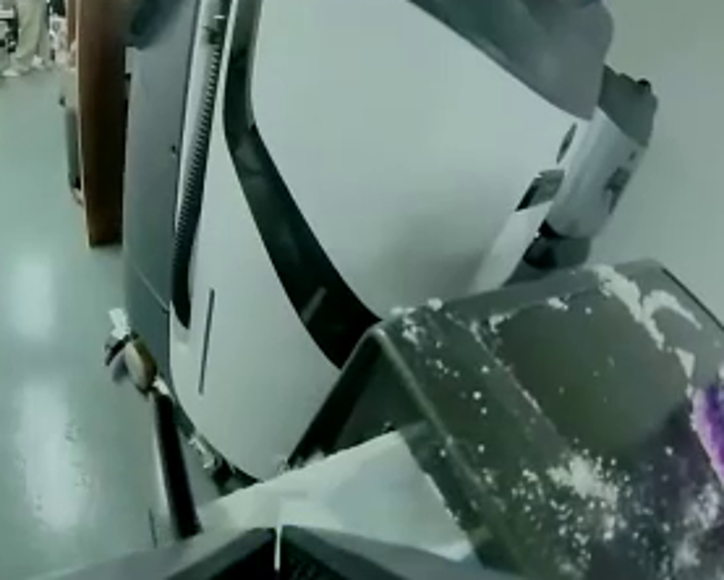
How far is the spot at (184,225) from me, looking through this camera?
Answer:
52.4 cm
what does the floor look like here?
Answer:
it's a smooth, shiny, pale greenish-grey floor with light reflecting off it.
Which of the spot at (288,6) or the spot at (539,432) is the shorter distance from the camera?
Answer:
the spot at (539,432)
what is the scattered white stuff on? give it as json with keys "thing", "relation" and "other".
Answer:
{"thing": "scattered white stuff", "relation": "on", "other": "dark box-like object"}
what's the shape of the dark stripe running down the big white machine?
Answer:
it's a long band that curves and bends as it goes down the white body.
How far from the camera would you say the spot at (171,340) is?
Answer:
66.7 cm
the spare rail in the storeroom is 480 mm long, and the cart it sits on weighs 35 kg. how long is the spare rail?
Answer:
480 mm
How far does the camera sit from the spot at (58,484)?
Answer:
67.4 cm
